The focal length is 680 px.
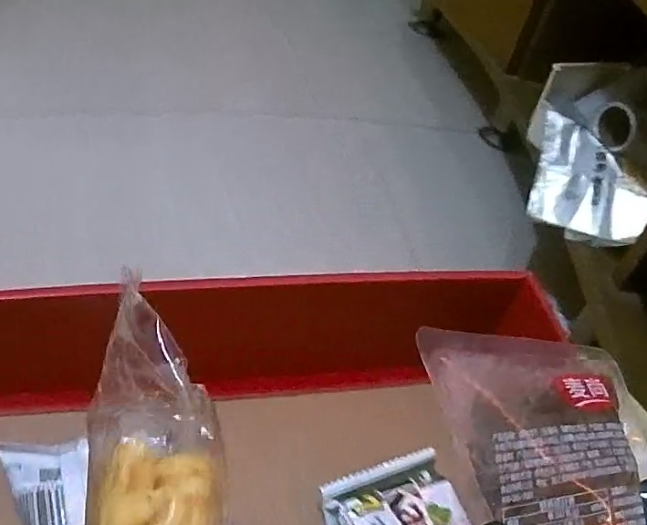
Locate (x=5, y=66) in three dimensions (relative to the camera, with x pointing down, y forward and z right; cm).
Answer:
(-31.9, 93.9, -46.4)

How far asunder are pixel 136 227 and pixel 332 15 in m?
0.722

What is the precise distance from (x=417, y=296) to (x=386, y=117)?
0.773 meters

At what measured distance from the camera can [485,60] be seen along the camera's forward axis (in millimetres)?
1010

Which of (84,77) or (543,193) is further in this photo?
(84,77)

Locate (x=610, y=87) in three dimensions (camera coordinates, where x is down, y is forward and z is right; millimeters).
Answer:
(-238, 824, 385)

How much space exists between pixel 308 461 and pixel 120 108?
2.426 ft

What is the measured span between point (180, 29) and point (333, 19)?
0.309m

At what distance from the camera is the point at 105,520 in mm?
117

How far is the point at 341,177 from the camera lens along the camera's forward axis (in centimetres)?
90.0

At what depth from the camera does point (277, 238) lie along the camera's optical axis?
0.791 metres

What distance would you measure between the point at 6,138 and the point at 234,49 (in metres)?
0.423

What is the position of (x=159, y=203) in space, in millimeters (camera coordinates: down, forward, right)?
(-71, 787, -190)

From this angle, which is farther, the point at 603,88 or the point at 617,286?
the point at 603,88

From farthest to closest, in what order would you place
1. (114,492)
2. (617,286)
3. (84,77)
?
(84,77) > (617,286) > (114,492)

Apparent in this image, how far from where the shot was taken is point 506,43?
95.9 centimetres

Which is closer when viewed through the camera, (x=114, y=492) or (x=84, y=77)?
(x=114, y=492)

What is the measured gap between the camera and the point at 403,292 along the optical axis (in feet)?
0.976

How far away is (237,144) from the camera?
35.40 inches

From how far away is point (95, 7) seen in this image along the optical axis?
44.09 inches

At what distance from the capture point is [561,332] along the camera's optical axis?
295 millimetres

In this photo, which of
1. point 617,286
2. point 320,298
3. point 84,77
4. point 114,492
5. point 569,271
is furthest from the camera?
point 84,77

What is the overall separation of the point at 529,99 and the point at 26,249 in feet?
2.281
